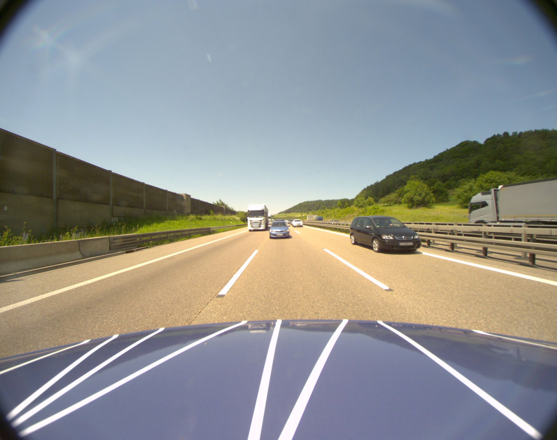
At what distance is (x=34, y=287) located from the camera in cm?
540

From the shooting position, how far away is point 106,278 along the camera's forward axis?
6.12 metres

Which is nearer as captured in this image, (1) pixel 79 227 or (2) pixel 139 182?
(1) pixel 79 227

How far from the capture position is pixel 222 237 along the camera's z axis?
19.5 m

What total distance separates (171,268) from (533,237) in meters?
11.4

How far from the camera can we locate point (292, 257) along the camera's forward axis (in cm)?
855

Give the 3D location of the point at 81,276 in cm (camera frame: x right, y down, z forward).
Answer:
(-644, 177, 636)

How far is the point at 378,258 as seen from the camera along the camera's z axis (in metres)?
7.91

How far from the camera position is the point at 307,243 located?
42.8ft

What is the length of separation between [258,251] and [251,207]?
61.8 feet

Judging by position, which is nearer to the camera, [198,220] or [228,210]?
[198,220]

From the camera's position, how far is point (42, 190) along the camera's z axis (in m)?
10.5

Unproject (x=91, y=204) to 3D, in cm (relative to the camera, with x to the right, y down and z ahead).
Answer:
(-1352, -126, 1408)

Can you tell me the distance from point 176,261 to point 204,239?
9475 mm

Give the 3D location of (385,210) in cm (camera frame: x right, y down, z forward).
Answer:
(3424, -377, 6319)

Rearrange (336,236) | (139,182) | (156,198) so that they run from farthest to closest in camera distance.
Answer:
(156,198)
(139,182)
(336,236)

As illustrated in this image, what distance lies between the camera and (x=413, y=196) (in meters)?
69.9

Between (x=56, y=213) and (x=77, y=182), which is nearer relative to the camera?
(x=56, y=213)

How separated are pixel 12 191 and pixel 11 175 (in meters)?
0.71

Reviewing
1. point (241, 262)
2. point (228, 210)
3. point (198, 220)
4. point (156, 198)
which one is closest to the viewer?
point (241, 262)

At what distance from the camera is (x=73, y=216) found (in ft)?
40.7

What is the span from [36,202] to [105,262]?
19.2 feet

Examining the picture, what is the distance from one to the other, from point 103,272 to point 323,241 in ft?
37.8
